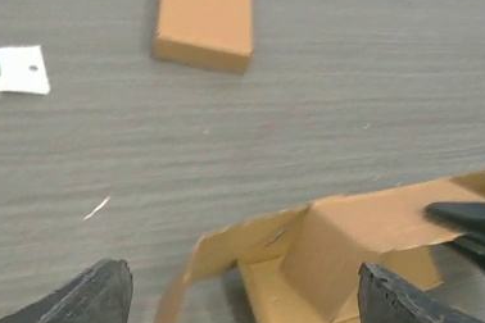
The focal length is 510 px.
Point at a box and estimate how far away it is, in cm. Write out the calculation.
Pixel: (204, 22)
Opposite edges: (160, 2), (250, 14)
Apparent size = √((250 − 160)² + (14 − 2)²) = 91 px
True size ≈ 8.2 cm
Distance from the camera = focal length × true size / apparent size = 510 × 8.2 / 91 = 46.0 cm
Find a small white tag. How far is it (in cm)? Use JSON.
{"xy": [4, 69], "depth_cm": 38.7}
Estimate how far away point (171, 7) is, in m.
0.436
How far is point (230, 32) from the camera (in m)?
0.442
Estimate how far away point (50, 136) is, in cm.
37.5
